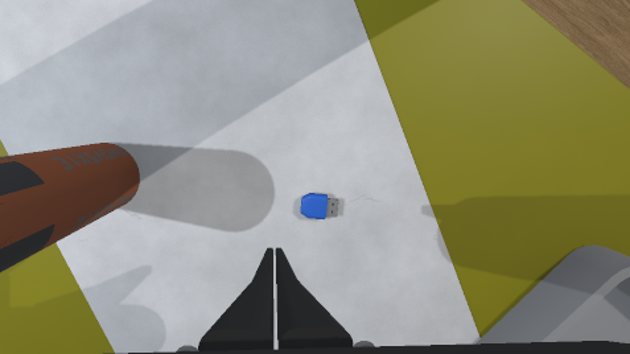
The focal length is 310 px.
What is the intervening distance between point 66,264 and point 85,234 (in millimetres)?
34

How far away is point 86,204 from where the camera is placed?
0.165m

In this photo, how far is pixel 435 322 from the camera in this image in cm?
28.4

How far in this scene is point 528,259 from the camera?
28.2cm

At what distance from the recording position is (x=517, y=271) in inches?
11.14

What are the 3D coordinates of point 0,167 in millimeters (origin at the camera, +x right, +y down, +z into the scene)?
(-143, -4, 124)

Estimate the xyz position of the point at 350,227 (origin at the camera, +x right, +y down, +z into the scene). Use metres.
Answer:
(0.026, 0.040, 0.260)

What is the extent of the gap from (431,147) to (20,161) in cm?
26.3

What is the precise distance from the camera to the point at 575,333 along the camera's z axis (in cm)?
29.4

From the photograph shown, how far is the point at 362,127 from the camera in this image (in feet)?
0.805

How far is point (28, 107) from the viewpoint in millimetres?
215

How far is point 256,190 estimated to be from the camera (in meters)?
0.247

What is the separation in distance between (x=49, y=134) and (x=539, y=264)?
40.8 cm

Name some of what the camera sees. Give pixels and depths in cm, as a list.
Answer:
- plug [318,206]: 24.5 cm

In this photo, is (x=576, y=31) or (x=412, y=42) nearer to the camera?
(x=412, y=42)

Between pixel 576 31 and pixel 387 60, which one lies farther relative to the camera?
pixel 576 31

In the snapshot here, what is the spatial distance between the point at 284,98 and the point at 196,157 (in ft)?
0.275
